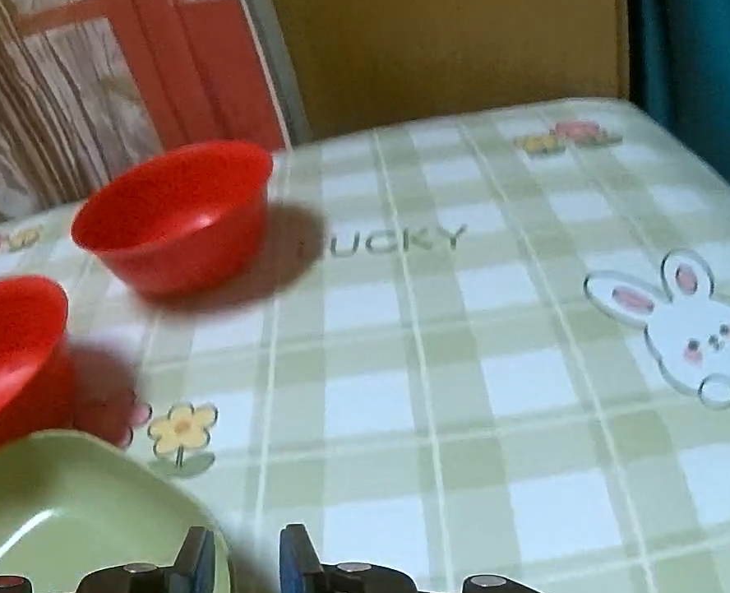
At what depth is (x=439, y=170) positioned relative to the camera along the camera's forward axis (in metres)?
0.39

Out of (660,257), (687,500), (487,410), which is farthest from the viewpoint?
(660,257)

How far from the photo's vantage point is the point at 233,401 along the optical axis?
0.26 meters

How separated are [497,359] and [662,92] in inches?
14.43

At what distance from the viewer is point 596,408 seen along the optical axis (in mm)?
225

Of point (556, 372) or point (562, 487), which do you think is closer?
point (562, 487)

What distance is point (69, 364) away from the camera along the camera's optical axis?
251 millimetres

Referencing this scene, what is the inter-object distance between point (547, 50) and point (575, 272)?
0.27 meters

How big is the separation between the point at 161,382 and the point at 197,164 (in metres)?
0.15

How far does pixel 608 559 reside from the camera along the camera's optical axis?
0.18 metres

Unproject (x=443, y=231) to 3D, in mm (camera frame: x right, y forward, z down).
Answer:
(43, 335, -36)

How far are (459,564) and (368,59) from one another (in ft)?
1.35

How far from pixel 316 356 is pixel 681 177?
26.7 centimetres

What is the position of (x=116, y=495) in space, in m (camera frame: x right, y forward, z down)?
(-0.091, 0.206, 0.073)

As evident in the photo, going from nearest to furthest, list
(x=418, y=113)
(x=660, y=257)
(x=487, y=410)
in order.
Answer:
(x=487, y=410) < (x=660, y=257) < (x=418, y=113)

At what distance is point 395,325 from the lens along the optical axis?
0.921 ft

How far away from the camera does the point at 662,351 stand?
24.2 cm

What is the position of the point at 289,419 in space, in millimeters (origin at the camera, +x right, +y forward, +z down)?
(-30, 245, 50)

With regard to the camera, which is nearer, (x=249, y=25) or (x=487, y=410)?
(x=487, y=410)

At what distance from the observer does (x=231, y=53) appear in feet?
1.49

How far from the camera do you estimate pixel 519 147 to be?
0.41m

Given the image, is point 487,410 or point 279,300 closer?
point 487,410

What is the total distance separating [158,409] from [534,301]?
179 millimetres
